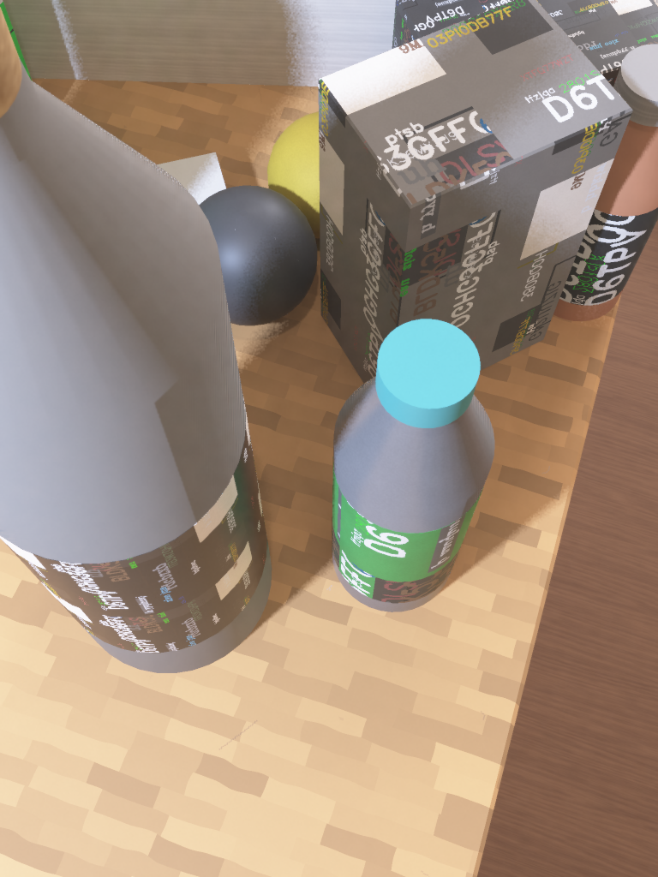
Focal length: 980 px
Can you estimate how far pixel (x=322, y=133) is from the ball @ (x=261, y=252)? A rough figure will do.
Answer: 8 centimetres
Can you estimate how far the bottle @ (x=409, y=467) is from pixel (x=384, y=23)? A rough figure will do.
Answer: 31 centimetres
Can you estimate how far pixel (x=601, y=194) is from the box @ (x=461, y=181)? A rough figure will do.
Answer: 11 centimetres
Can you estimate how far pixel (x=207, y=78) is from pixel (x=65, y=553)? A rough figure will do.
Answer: 37 centimetres
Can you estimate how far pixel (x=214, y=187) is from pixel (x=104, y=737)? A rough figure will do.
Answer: 27 centimetres
